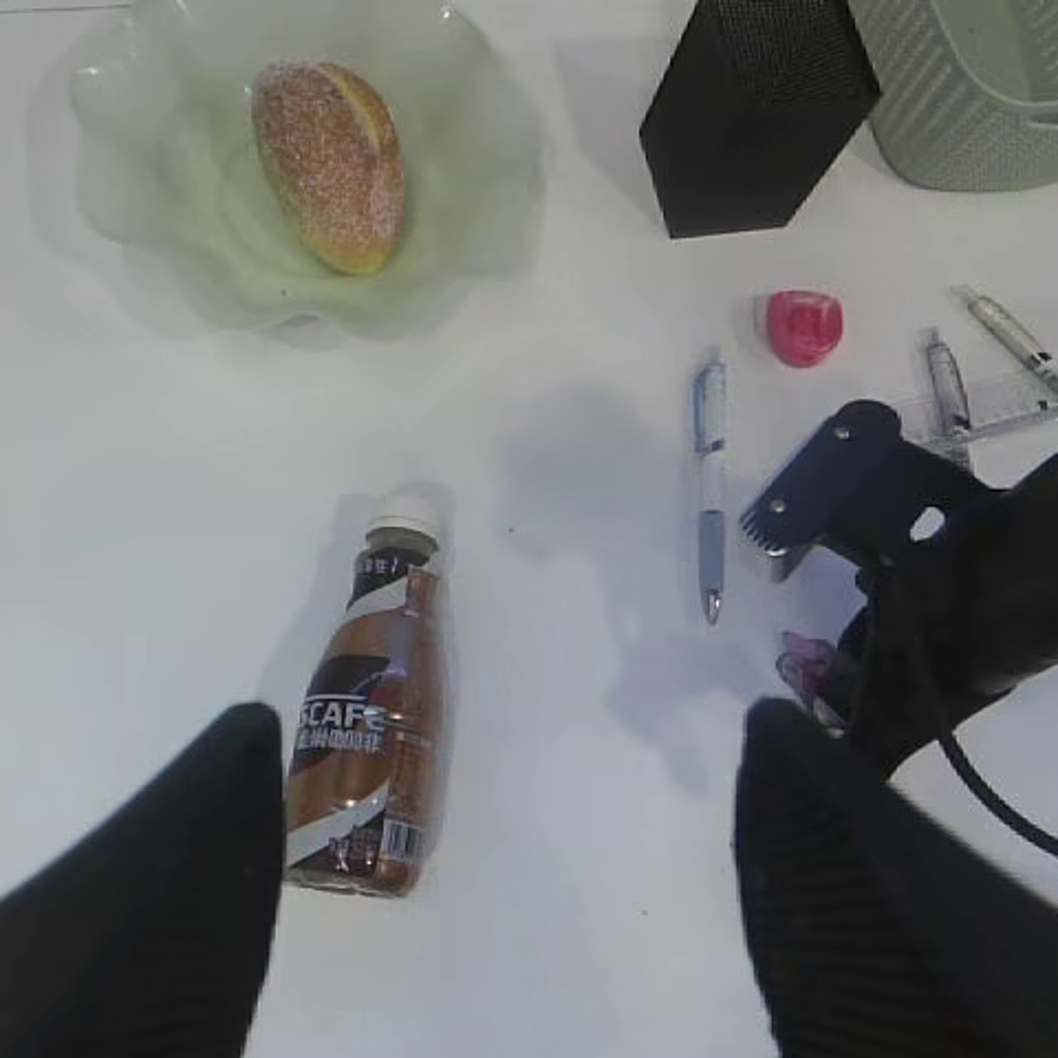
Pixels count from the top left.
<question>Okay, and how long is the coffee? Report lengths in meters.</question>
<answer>0.168 m</answer>
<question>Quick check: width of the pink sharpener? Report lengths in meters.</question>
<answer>0.038 m</answer>
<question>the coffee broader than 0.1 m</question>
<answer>no</answer>
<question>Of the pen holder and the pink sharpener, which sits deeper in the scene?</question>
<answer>the pink sharpener</answer>
